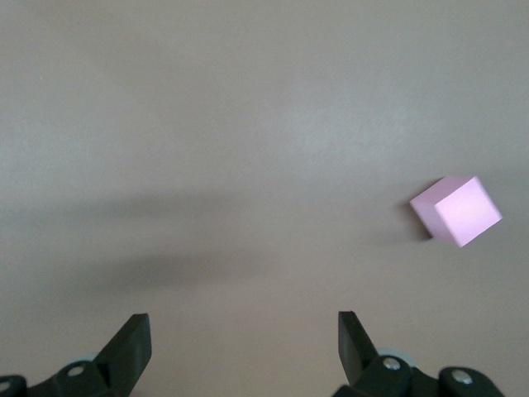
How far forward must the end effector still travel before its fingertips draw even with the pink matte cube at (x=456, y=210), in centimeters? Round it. about 21 centimeters
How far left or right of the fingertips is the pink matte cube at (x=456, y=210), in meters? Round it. 0.24 meters to the right
